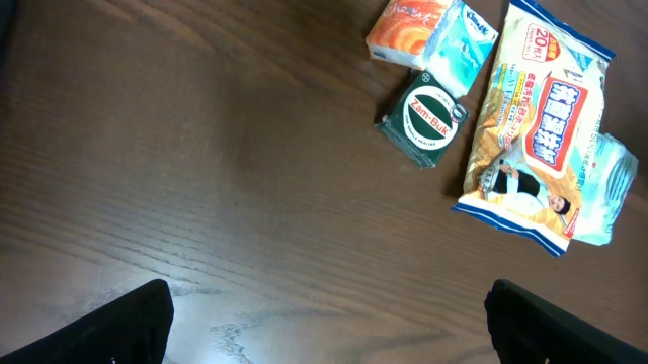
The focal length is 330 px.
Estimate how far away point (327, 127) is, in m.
0.28
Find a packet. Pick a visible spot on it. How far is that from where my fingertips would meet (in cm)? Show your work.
Where the fingertips would meet: pixel (322, 298), depth ≈ 9.5 cm
Packet: pixel (537, 134), depth ≈ 29.6 cm
Forward = object depth − fingertip depth = 29.6 − 9.5 = 20.1 cm
Right of the fingertips ≈ 19.2 cm
Down from the fingertips ≈ -7.7 cm
Total distance = √(forward² + right² + down²) = √(20.1² + 19.2² + (-7.7)²) = 28.8 cm
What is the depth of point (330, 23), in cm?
28.4
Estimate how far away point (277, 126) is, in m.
0.27
